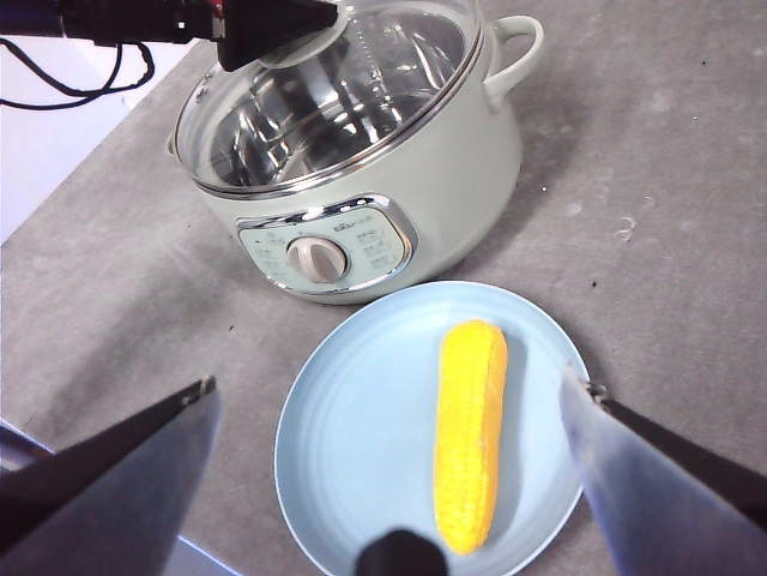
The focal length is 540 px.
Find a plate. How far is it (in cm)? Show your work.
Pixel: (357, 420)
Opposite edges: (430, 283), (430, 539)
Span in the image = 539 - 283 = 256 px
Real span ≈ 16.5 cm
Depth = focal length × real span / span in the image = 540 × 16.5 / 256 = 34.8 cm
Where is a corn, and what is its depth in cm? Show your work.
Pixel: (475, 357)
Opposite edges: (460, 553), (477, 320)
Span in the image = √((477 - 460)² + (553 - 320)²) = 234 px
Real span ≈ 13.1 cm
Depth = focal length × real span / span in the image = 540 × 13.1 / 234 = 30.2 cm
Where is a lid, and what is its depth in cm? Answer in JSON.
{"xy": [267, 129], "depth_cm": 47.3}
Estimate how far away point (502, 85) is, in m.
0.346
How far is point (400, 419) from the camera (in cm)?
35.4
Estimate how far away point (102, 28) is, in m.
0.315
